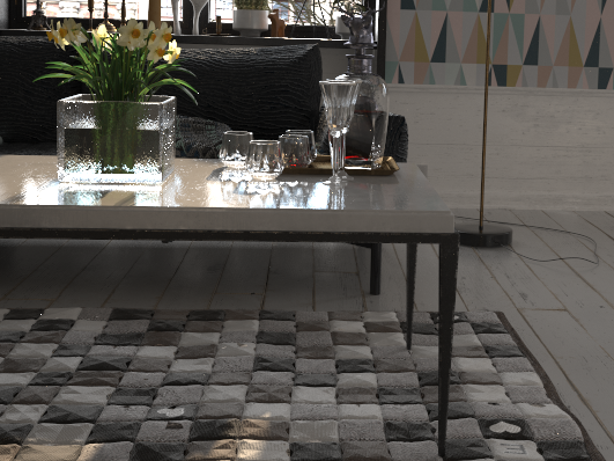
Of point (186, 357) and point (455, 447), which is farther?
point (186, 357)

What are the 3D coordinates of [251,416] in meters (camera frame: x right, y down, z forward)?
(-0.11, 0.39, 2.26)

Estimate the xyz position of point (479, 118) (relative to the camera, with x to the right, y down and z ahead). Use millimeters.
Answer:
(828, -534, 4858)

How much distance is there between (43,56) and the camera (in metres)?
3.74

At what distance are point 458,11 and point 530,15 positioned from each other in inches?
13.7

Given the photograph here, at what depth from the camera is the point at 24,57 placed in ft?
12.2

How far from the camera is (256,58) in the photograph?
12.4ft

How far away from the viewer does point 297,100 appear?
3.76 m

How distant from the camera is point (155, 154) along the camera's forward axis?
86.9 inches

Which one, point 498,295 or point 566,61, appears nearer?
point 498,295

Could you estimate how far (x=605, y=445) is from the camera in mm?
2155

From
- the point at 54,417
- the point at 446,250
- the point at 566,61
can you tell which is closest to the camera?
the point at 446,250

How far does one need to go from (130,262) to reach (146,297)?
0.49 m

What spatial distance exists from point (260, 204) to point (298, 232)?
0.10m

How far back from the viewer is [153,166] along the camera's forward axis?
2.21 metres

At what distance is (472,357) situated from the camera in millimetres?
2669

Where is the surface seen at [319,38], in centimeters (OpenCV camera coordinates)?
(6, -94, 499)

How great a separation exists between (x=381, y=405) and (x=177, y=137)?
1391 millimetres

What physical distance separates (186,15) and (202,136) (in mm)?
1711

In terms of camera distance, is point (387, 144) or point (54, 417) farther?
point (387, 144)

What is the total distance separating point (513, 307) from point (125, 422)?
1.41 meters

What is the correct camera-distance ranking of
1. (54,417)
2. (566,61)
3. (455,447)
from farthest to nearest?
(566,61) > (54,417) > (455,447)

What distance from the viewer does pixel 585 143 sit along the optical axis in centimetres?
488
